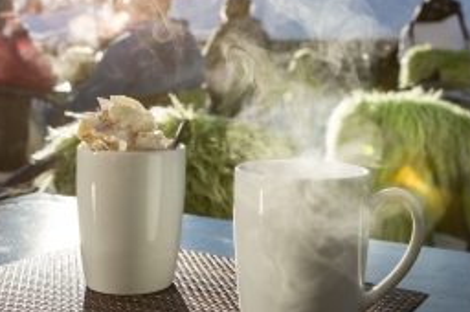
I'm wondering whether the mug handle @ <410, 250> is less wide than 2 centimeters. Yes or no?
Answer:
no
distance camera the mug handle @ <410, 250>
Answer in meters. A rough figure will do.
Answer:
0.59 meters
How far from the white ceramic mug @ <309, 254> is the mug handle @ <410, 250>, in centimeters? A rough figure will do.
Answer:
6 centimeters
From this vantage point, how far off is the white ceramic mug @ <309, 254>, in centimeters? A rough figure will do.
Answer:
57 centimeters
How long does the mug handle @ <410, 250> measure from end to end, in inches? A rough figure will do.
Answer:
3 inches
